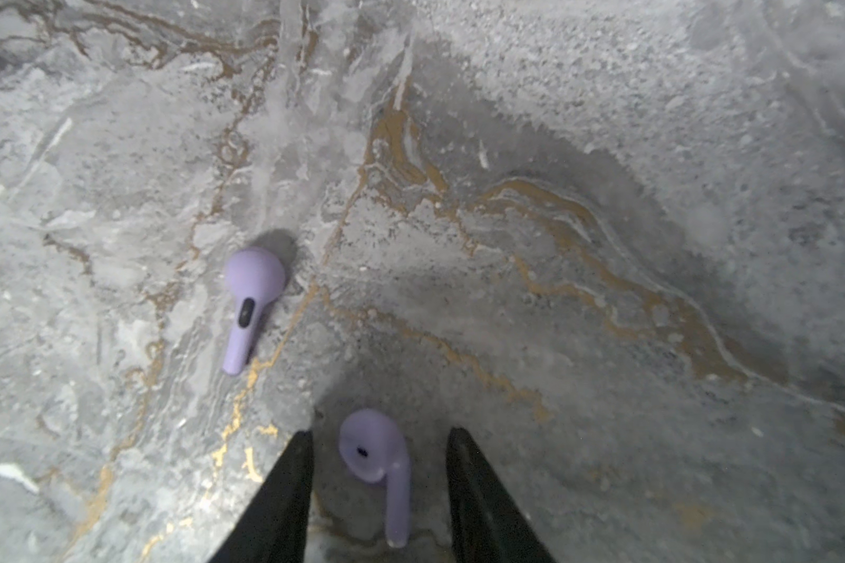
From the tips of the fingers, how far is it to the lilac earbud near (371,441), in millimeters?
5 mm

